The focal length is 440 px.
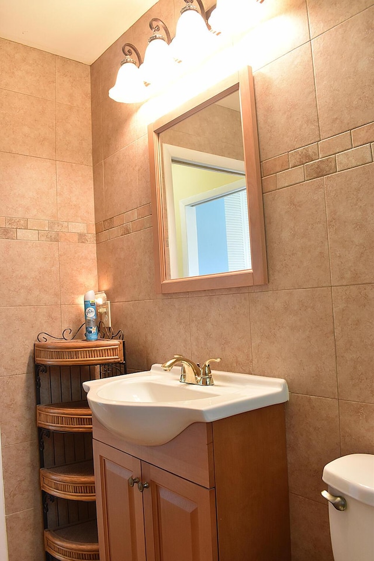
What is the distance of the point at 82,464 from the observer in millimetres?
2082

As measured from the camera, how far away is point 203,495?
1.14 m

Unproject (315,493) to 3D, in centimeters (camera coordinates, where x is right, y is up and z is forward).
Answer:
(37, -61, 127)

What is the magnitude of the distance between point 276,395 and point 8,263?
138 cm

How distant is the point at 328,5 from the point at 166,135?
779mm

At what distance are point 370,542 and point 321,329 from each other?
53cm

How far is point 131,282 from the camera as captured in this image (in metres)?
2.07

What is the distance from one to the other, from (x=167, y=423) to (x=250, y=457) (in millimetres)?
260

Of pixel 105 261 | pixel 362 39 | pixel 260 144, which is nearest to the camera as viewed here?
pixel 362 39

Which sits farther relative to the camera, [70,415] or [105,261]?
[105,261]

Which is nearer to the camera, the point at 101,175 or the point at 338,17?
the point at 338,17

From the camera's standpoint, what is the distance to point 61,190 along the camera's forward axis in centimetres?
225

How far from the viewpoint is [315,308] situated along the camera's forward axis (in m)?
1.27

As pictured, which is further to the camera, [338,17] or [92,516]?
[92,516]

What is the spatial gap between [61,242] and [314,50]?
1452 millimetres

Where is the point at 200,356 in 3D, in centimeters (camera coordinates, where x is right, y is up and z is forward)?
(5, -29, 168)

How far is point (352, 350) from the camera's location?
1.19m

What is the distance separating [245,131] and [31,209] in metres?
1.18

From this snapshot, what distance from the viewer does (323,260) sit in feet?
4.11

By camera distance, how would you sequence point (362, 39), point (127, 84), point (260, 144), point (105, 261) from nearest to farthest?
point (362, 39) → point (260, 144) → point (127, 84) → point (105, 261)

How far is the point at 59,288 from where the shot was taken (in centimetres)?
220

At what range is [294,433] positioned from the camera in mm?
1326

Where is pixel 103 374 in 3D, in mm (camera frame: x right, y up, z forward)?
(-420, -469, 2215)
